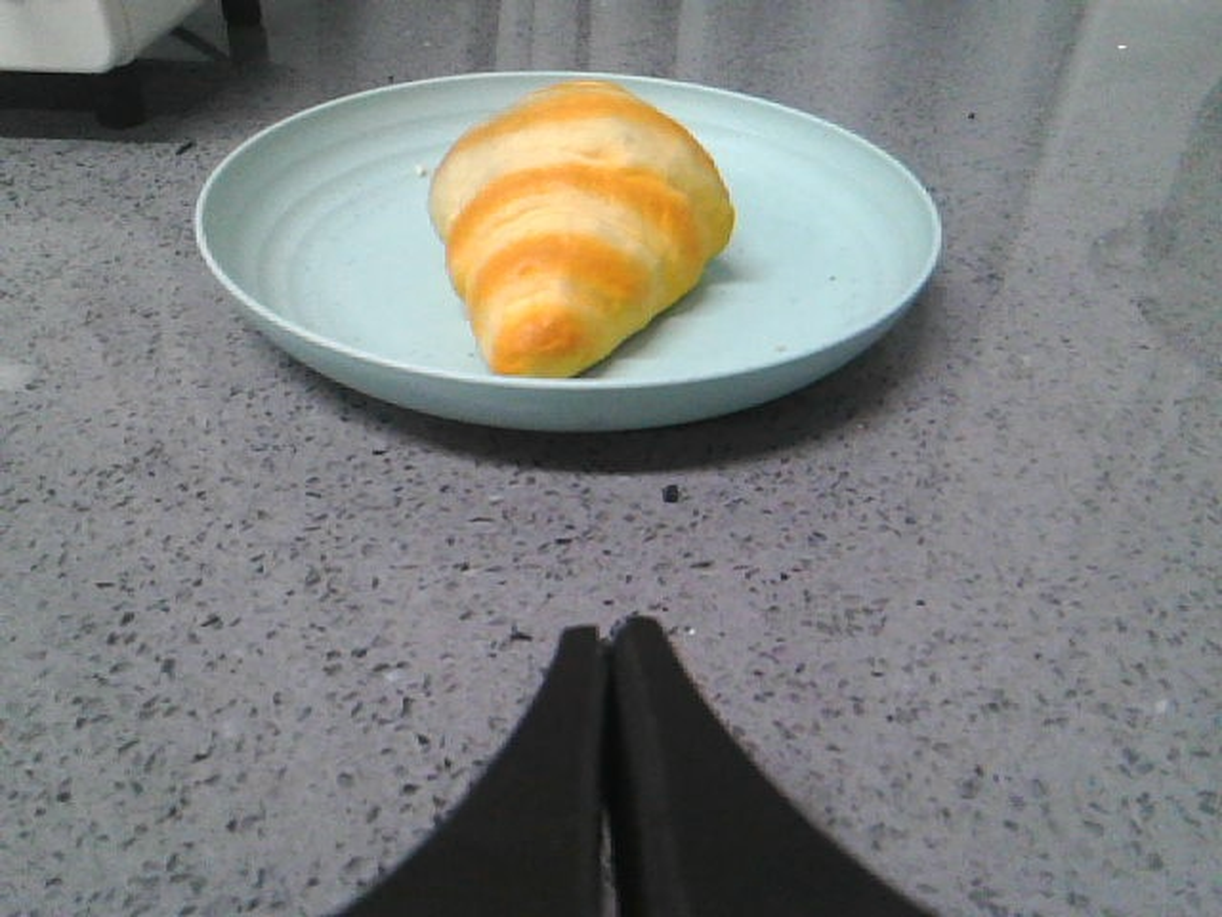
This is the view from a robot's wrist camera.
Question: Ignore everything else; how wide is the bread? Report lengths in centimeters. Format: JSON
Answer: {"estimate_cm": 7.6}

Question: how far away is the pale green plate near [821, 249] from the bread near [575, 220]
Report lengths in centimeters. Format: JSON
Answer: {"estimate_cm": 9.4}

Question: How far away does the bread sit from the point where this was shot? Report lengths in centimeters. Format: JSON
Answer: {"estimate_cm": 22.6}

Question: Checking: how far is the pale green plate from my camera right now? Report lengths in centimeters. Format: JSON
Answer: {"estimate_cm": 28.6}

